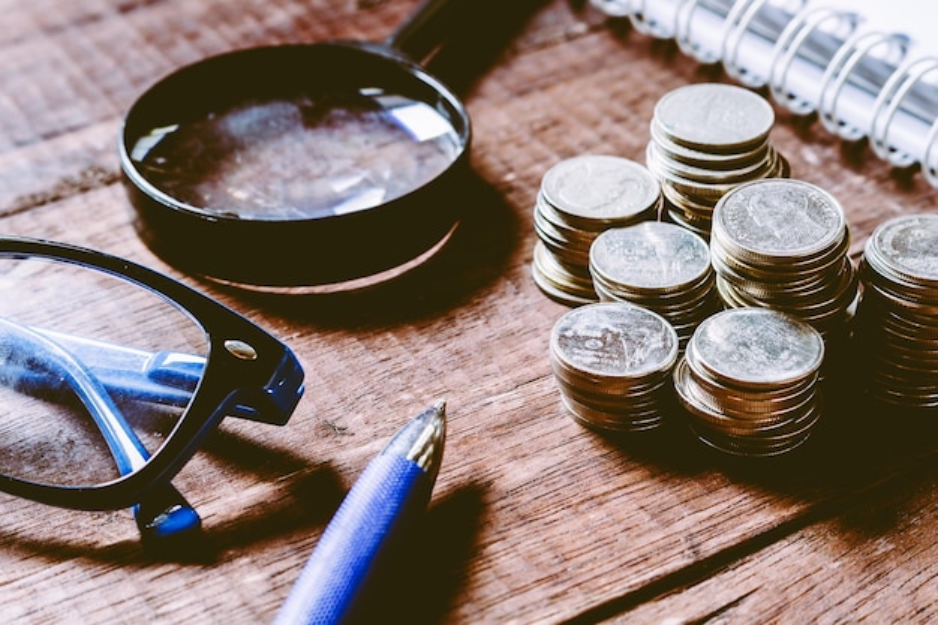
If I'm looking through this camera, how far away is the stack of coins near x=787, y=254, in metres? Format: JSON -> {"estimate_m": 0.258}
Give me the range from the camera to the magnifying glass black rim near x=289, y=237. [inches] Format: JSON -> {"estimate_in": 11.1}
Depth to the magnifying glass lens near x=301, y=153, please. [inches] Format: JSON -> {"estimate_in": 12.6}
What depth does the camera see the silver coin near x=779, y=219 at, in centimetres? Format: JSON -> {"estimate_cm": 26.6}
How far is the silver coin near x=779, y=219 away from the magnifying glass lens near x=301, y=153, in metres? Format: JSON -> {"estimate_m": 0.096}
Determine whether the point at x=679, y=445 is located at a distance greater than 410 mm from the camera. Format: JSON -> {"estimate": false}
